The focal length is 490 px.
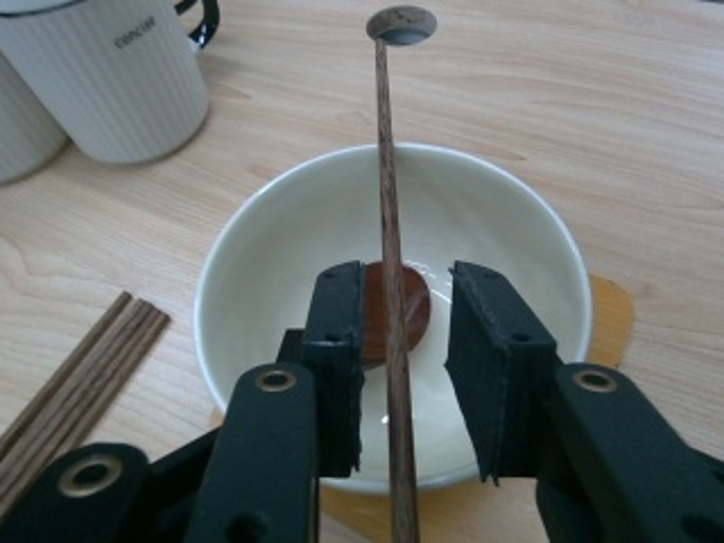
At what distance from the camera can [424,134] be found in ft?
0.93

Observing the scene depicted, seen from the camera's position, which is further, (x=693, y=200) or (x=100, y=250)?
(x=100, y=250)

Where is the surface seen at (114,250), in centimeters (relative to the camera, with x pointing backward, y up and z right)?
(-26.0, 1.1, -13.1)

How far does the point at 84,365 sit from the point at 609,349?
0.23 m

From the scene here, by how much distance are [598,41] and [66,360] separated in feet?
1.16

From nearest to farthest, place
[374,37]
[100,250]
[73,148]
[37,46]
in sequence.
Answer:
1. [37,46]
2. [100,250]
3. [73,148]
4. [374,37]

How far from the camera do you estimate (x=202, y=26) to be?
31.2 centimetres

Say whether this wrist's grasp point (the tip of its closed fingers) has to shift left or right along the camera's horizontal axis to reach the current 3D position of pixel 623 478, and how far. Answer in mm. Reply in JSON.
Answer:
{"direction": "right", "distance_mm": 19}

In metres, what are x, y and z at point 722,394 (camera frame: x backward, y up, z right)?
(-0.190, -0.048, 0.141)

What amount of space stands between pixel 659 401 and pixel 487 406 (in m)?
0.15

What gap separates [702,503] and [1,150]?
340 mm

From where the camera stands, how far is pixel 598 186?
25.0 centimetres

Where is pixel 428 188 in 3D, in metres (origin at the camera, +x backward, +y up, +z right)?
(-0.189, 0.032, 0.026)

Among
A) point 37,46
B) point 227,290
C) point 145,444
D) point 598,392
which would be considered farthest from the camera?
point 37,46

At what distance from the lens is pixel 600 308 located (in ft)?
0.69

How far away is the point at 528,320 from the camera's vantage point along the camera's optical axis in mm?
80

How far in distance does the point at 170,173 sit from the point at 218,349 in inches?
6.74

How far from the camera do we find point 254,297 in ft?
0.59

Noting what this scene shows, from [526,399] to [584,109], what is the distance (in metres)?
0.26

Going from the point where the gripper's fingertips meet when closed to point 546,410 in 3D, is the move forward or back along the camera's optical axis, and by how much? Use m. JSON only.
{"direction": "back", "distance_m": 0.040}

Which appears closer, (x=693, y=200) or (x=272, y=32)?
(x=693, y=200)

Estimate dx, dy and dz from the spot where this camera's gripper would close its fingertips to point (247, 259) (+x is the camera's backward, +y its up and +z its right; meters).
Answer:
(-0.064, 0.011, -0.050)

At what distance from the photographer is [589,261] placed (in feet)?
0.75

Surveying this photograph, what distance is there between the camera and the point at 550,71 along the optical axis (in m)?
0.30

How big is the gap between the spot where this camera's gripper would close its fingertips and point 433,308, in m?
0.10

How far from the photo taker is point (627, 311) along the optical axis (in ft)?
0.69
